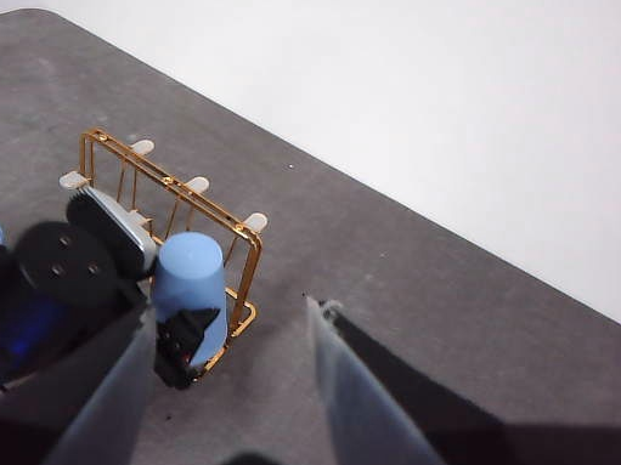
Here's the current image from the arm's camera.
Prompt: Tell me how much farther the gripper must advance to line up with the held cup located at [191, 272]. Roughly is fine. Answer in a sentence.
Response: In the gripper's forward direction, the gap from the tips to the held cup located at [191, 272] measures 20 cm.

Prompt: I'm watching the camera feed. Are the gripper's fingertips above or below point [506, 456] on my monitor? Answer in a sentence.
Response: In the picture, the gripper's fingertips are above point [506, 456].

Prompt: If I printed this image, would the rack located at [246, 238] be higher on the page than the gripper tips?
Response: Yes.

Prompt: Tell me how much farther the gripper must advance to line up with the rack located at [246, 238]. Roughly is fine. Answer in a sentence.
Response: In the gripper's forward direction, the gap from the tips to the rack located at [246, 238] measures 35 cm.

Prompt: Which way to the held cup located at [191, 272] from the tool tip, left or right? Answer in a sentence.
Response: Horizontally, the held cup located at [191, 272] is offset from the gripper to the left.

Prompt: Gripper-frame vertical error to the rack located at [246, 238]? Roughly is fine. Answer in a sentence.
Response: In the end effector's frame, the vertical correction needed to align with the rack located at [246, 238] is 14 cm down.

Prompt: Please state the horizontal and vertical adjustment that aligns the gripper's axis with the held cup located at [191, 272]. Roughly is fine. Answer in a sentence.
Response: The in-plane displacement from the gripper axis to the held cup located at [191, 272] amounts to 3 cm to the left and 9 cm down.

